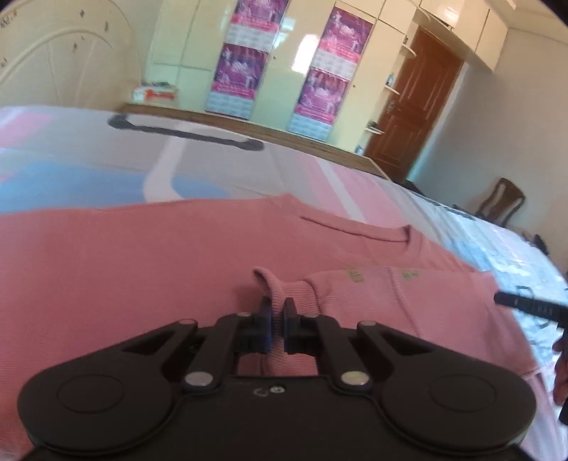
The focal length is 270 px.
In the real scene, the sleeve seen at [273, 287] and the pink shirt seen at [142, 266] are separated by 3.5 inches, point to point.
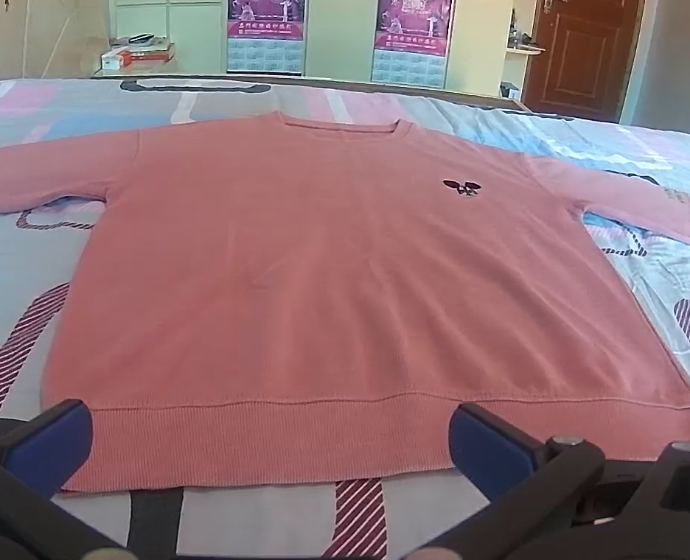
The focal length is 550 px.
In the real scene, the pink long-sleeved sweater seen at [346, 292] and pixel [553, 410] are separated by 7.1 inches, point to point.
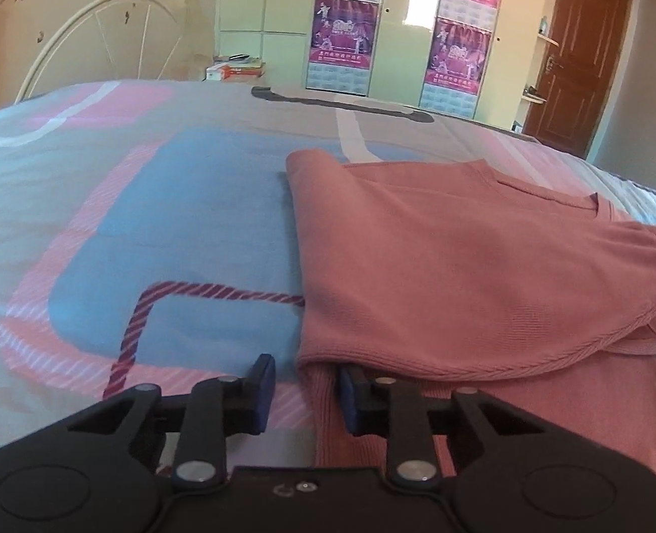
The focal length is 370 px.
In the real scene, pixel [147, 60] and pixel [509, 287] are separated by 56.5 inches, point to point.
